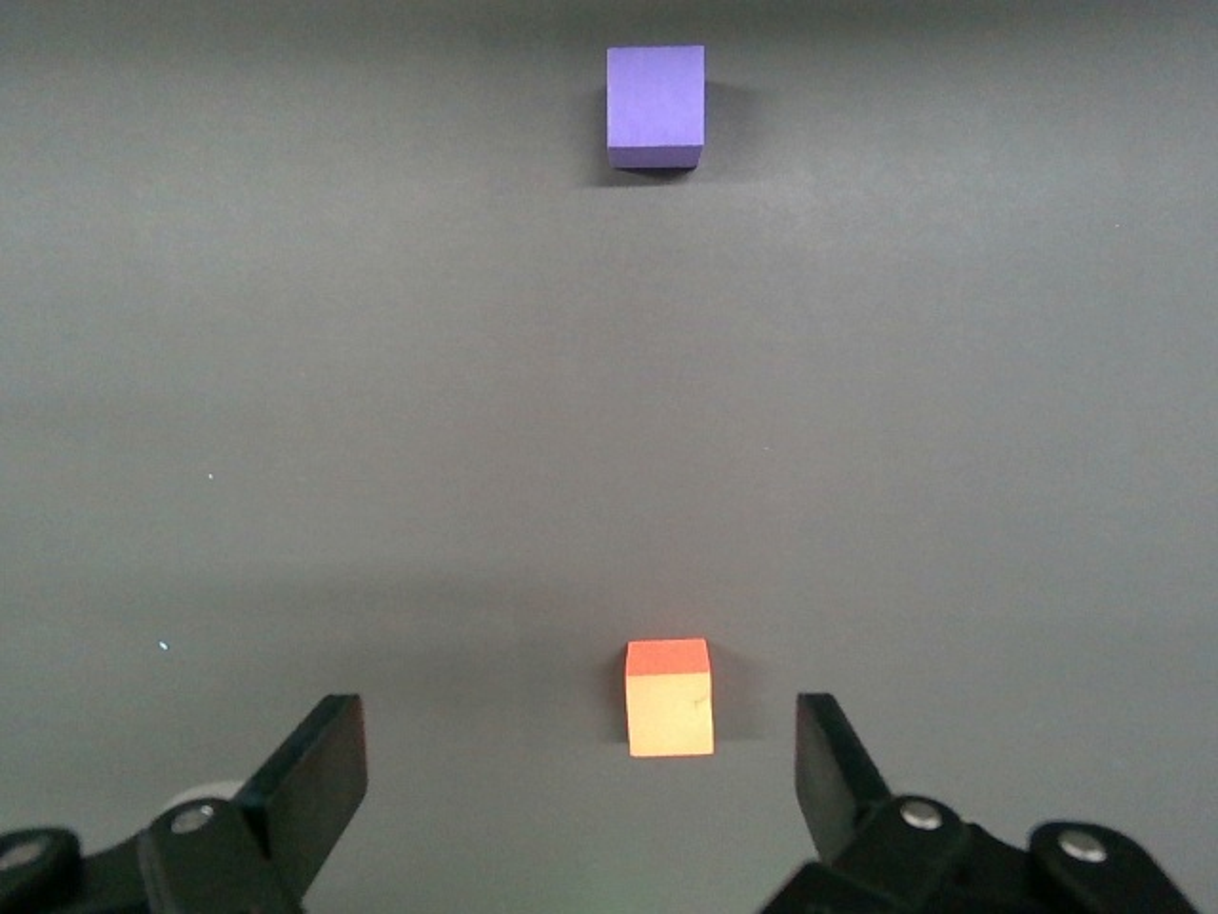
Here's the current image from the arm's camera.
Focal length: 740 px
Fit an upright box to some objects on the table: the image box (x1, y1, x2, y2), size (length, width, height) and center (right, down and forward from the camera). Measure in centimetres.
- purple cube: [607, 46, 704, 169], [6.8, 5.9, 5.2], [3.2, -22.7, 49.2] cm
- orange cube: [626, 638, 714, 758], [7.1, 5.9, 5.3], [4.5, 17.6, 55.1] cm

